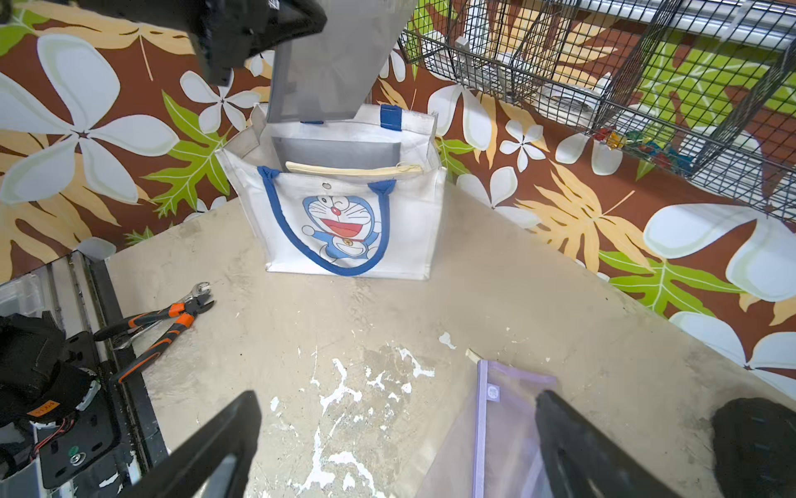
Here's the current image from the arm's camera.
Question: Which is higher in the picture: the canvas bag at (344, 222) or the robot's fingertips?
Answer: the canvas bag at (344, 222)

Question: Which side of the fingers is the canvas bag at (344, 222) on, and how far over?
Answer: 0.086 m left

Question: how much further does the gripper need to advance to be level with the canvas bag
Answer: about 0.349 m

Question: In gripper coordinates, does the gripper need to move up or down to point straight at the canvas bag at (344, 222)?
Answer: down

